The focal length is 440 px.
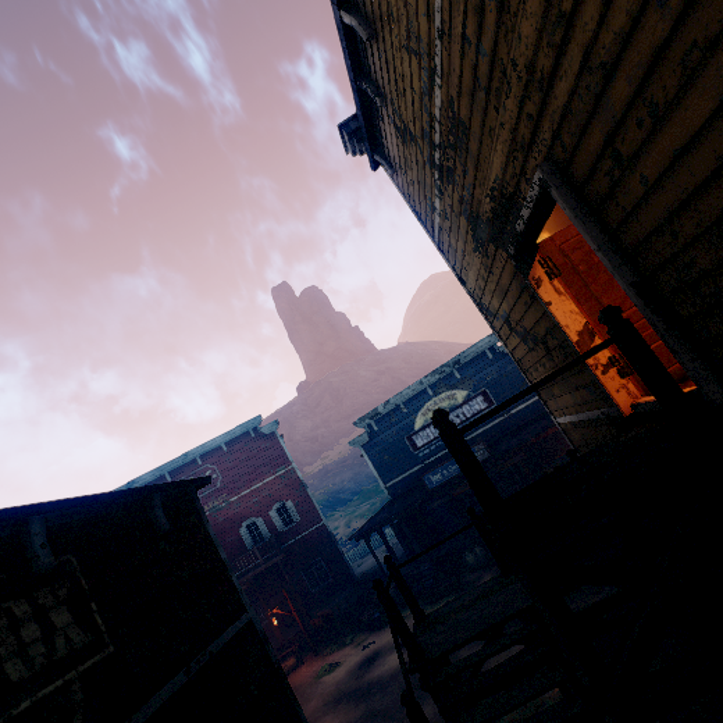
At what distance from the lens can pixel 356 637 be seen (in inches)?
757

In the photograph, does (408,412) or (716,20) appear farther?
(408,412)

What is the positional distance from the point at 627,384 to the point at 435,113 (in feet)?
12.5

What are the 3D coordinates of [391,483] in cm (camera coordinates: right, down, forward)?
(162, 674, 2393)

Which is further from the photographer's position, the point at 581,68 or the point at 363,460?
the point at 363,460

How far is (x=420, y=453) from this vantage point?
77.4 ft

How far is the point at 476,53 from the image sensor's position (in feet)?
13.0

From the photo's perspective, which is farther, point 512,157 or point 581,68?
point 512,157

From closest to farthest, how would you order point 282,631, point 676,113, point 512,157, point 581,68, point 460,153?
point 676,113 → point 581,68 → point 512,157 → point 460,153 → point 282,631

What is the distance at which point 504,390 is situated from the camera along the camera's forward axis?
2257 centimetres

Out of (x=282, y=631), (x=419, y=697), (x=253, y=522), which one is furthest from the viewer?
(x=253, y=522)

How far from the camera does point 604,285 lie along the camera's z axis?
206 inches

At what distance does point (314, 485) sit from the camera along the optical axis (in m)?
66.3

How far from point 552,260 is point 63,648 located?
624 centimetres

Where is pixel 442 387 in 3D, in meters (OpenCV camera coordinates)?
(4.30, 1.46, 23.52)

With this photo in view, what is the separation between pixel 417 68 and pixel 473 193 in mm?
1508

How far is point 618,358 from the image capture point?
496 centimetres

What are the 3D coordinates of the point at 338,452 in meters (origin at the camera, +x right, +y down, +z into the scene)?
(-3.89, 15.56, 73.83)

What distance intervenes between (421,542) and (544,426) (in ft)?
28.6

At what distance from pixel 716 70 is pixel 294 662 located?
79.5 feet

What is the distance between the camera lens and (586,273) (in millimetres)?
5271

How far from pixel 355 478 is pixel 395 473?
1614 inches

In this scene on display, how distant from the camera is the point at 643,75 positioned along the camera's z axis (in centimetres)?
255
